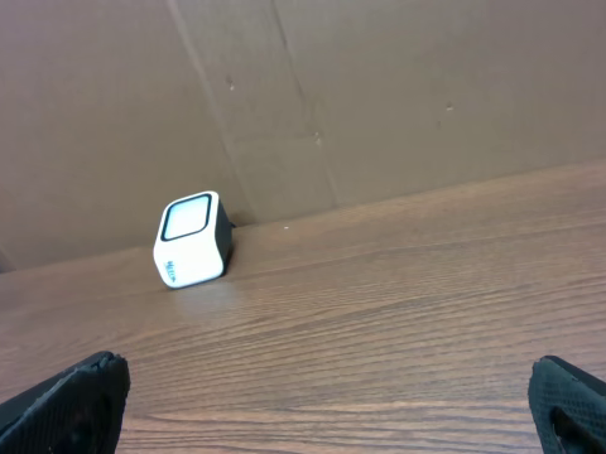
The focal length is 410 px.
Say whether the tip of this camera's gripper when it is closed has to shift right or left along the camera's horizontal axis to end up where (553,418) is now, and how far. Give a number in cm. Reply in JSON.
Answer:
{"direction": "right", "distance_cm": 4.5}

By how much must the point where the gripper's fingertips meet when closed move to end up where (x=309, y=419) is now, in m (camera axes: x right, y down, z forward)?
(-0.002, 0.113, 0.219)

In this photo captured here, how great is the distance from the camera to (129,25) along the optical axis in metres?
0.608

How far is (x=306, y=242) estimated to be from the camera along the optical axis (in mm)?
591

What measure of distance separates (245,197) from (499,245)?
16.44 inches

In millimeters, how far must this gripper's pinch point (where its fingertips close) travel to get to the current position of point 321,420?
243

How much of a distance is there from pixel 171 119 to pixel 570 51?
1.880ft

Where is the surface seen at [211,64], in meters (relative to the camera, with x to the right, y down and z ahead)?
(-0.132, -0.236, 0.605)

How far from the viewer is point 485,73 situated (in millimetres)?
517

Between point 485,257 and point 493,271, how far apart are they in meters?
0.026

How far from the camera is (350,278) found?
47.2 cm

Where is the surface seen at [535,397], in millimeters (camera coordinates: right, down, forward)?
(53, 39, 89)

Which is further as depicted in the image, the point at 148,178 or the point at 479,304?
the point at 148,178

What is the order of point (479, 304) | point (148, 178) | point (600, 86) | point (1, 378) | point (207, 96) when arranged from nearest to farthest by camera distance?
point (479, 304), point (600, 86), point (1, 378), point (207, 96), point (148, 178)

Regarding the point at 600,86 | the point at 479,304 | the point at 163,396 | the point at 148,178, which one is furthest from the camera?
the point at 148,178

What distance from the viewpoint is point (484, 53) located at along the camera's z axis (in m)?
0.506

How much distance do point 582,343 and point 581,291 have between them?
0.063 metres

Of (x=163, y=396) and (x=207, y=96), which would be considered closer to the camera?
(x=163, y=396)

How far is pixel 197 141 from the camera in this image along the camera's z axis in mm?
673

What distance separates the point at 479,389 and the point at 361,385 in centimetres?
9.0

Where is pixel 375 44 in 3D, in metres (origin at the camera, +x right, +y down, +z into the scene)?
(0.097, -0.242, 0.535)

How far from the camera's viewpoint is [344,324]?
0.401 meters

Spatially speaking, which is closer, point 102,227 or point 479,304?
point 479,304

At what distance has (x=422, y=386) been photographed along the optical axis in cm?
30.4

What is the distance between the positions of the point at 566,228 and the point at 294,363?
12.45 inches

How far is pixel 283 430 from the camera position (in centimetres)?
31.4

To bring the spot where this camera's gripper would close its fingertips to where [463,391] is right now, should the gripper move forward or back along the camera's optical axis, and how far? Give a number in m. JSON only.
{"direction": "forward", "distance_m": 0.193}
